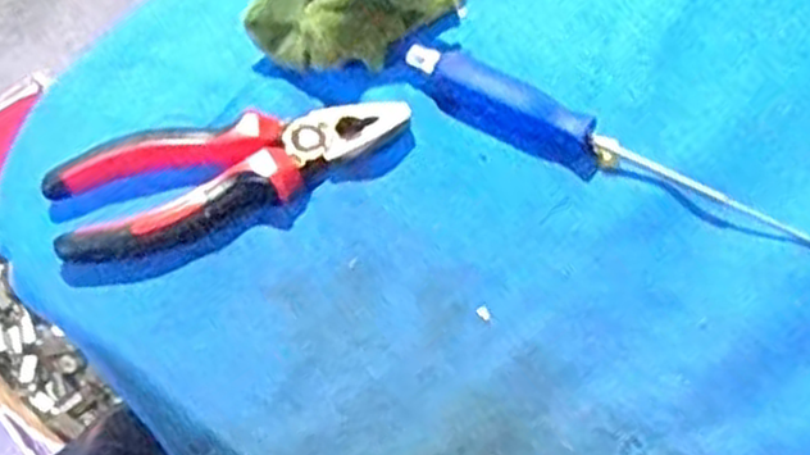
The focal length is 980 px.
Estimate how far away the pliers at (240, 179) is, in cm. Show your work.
Opposite edges: (42, 193), (411, 118)
True span parallel to the image plane ≈ 16.6 cm
Span in the image = √((411 - 42)² + (193 - 118)²) = 377 px
Distance from the camera = focal length × true span / span in the image = 980 × 16.6 / 377 = 43.2 cm
